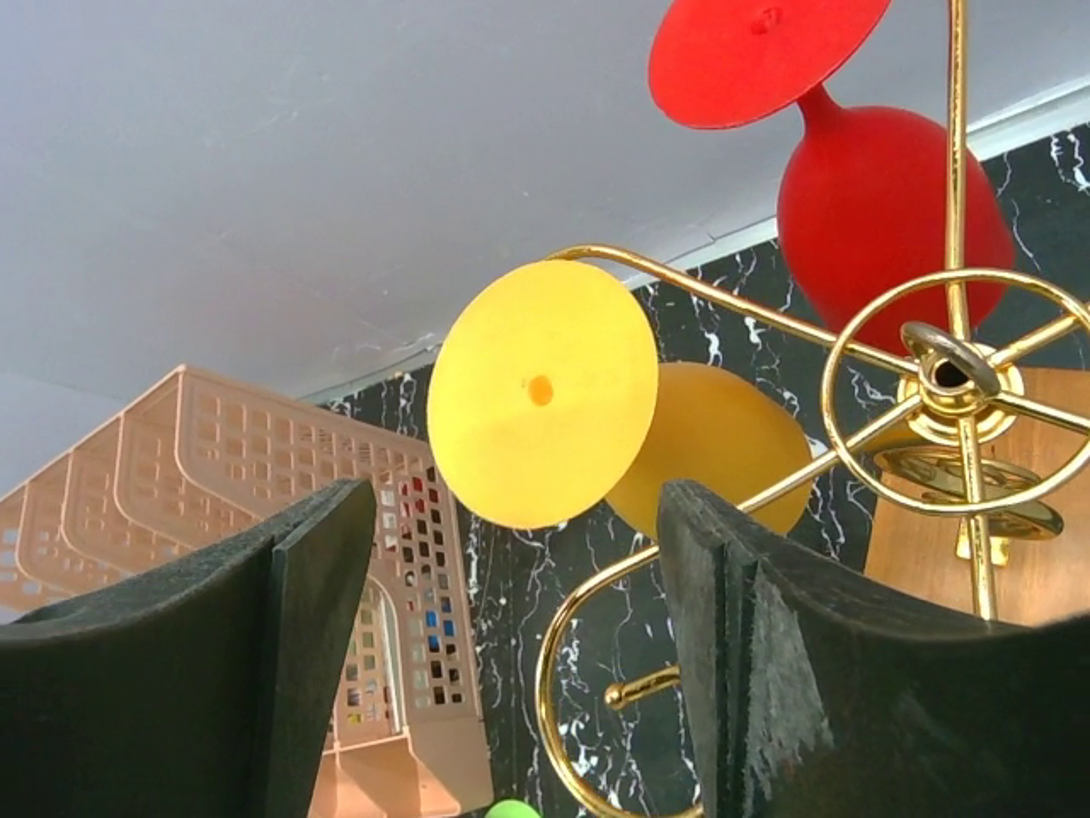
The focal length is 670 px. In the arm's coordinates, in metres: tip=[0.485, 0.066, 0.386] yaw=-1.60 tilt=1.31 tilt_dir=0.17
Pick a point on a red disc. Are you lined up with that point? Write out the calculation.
Red disc: pixel (733, 60)
Going straight down, the gripper lands at: (574, 511)
Offset right in the image ≈ 0.054 m
Offset up in the image ≈ 0.124 m
Image right, in the arm's axes = (cos(yaw), sin(yaw)) = (cos(-1.60), sin(-1.60)) = (-0.029, -1.000)
Image up, in the arm's axes = (-sin(yaw), cos(yaw)) = (1.000, -0.029)
Move = offset right · image right + offset up · image up = 0.054 · (-0.029, -1.000) + 0.124 · (1.000, -0.029) = (0.122, -0.058) m
Target = tip + move = (0.485, 0.066) + (0.122, -0.058) = (0.607, 0.008) m
Distance to move = √(0.122² + (-0.058)²) = 0.135 m
Lined up (within 0.02 m)? 0.135 ≥ 0.02, so no
